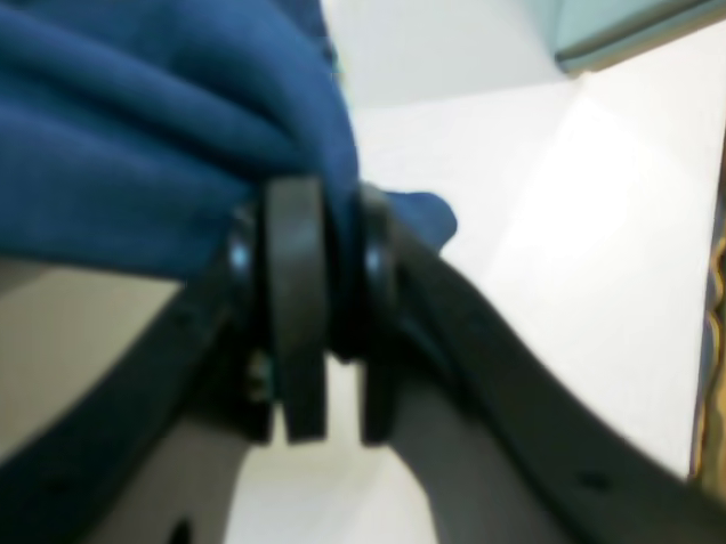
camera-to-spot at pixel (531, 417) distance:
6.7 cm.
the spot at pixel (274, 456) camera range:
25.0 cm.
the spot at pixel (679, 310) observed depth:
37.7 cm.
